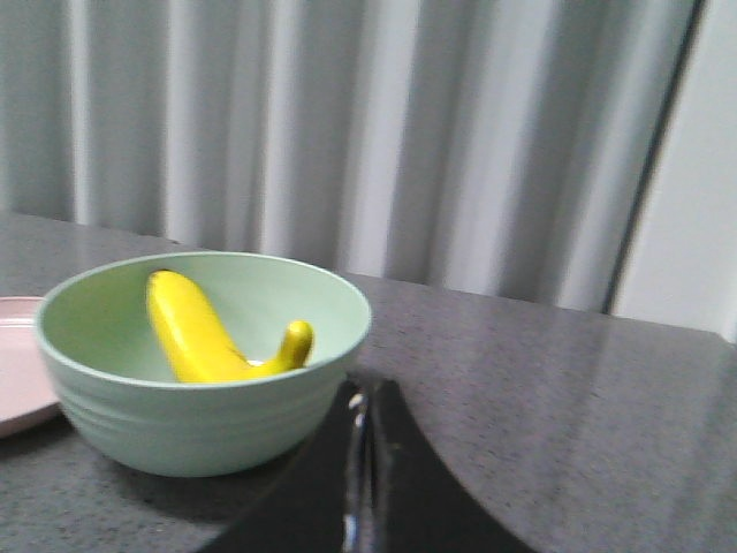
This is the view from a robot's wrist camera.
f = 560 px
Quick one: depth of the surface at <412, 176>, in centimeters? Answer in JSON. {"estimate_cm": 67.2}
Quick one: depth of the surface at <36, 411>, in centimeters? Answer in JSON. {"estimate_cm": 35.1}
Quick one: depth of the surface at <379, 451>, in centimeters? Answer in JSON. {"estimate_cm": 8.8}
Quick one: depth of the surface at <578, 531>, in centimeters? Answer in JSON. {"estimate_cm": 33.2}
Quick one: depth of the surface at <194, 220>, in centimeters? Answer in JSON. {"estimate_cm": 75.7}
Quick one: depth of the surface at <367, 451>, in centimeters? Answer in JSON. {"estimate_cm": 9.5}
